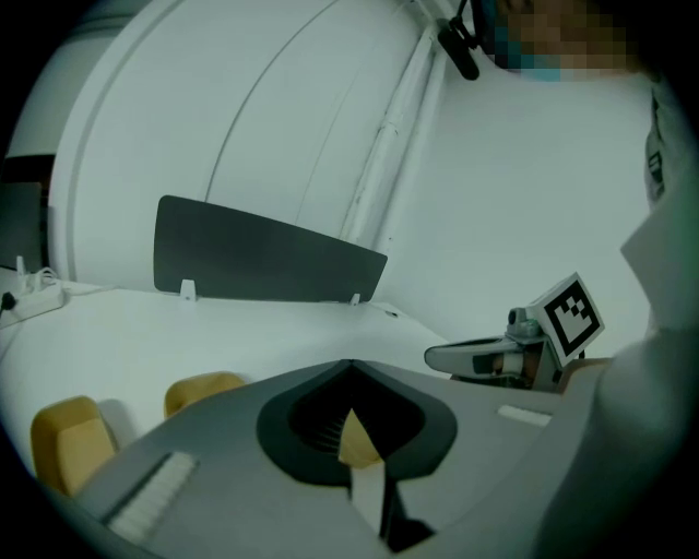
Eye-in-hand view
- 3D distance between the point at (x=474, y=230) and the point at (x=440, y=288): 32.3cm
- straight-line distance the point at (x=404, y=215) to the point at (x=244, y=166): 75.6cm
- the point at (x=244, y=166) distance from lens: 38.6cm
- more distant: the point at (x=474, y=230) or the point at (x=253, y=380): the point at (x=474, y=230)
